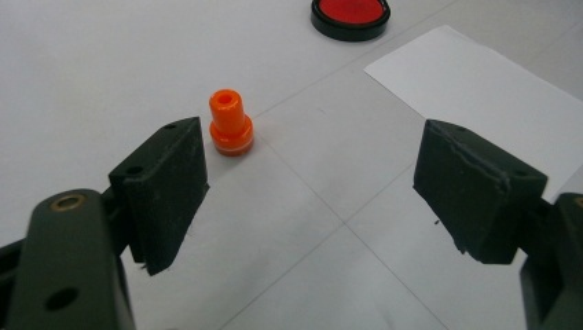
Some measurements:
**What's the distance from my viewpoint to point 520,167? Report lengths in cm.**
Approximately 7.5 cm.

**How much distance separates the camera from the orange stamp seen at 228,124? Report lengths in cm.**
Its depth is about 16.7 cm.

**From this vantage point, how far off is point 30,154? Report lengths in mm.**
180 mm or so.

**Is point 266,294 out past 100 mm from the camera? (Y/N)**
Y

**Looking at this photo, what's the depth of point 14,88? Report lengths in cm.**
Somewhere near 21.0 cm.

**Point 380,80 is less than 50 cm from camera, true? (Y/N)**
Y

